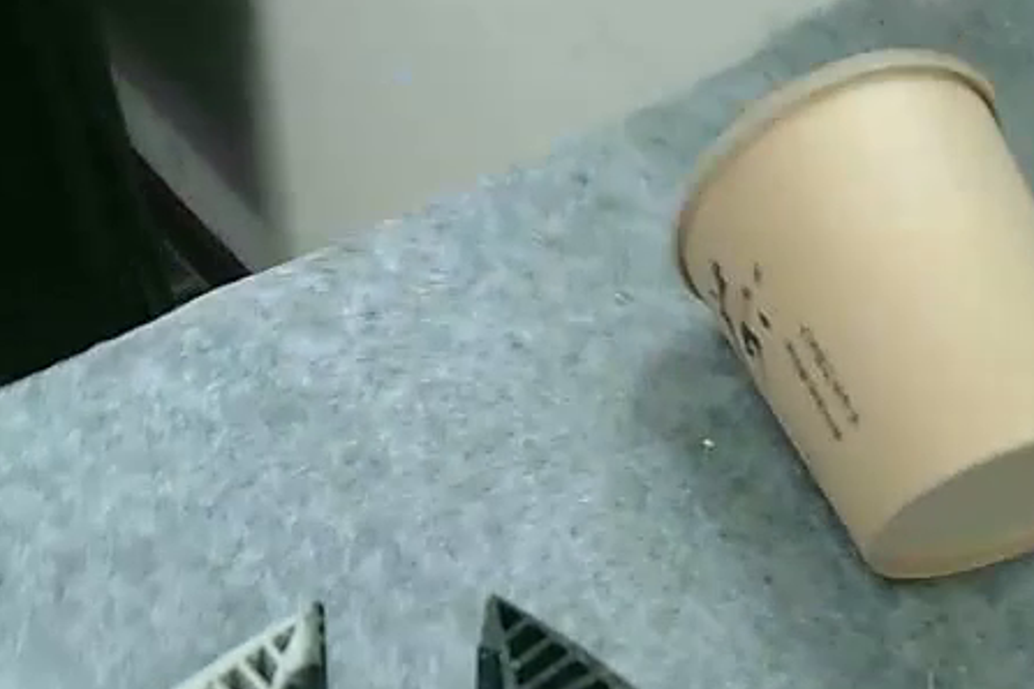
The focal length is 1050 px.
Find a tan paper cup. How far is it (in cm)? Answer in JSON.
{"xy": [868, 248], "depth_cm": 17.7}
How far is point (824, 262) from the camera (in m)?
0.181
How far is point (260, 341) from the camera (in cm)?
25.3
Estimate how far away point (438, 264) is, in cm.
26.5
